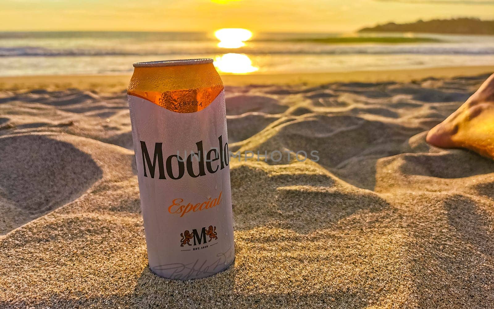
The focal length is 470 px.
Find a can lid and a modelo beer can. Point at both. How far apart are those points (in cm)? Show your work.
Can lid: at (174, 63), depth ≈ 31.7 cm
Modelo beer can: at (182, 167), depth ≈ 33.2 cm
Gap in the image plane ≈ 7.0 cm
Depth gap = 33.2 - 31.7 = 1.5 cm
Total distance = √(gap in the image plane² + depth gap²) = √(7.0² + 1.5²) = 7.2 cm
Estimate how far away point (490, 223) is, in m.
0.412
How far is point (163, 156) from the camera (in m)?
0.329
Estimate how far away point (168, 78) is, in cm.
31.8
